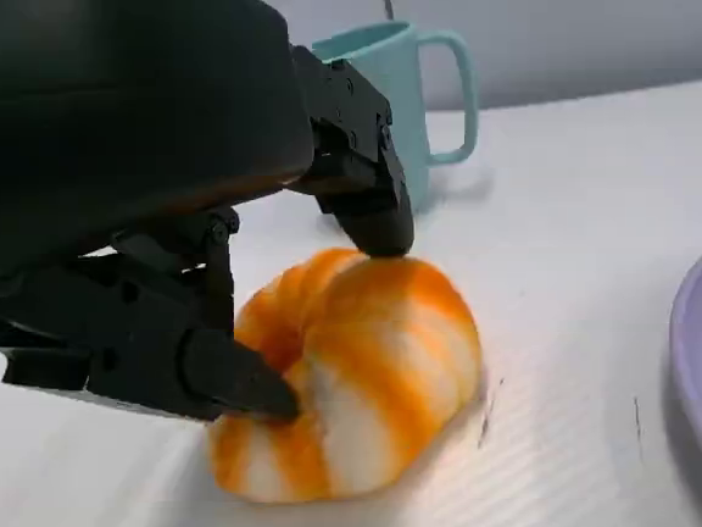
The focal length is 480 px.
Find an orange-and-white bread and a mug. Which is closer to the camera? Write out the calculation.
Orange-and-white bread: at (367, 414), depth ≈ 13.4 cm
Mug: at (383, 51), depth ≈ 22.5 cm
Depths: 13.4 < 22.5
Answer: orange-and-white bread
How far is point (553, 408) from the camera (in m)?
0.160
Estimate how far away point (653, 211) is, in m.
0.234
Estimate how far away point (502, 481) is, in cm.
14.4
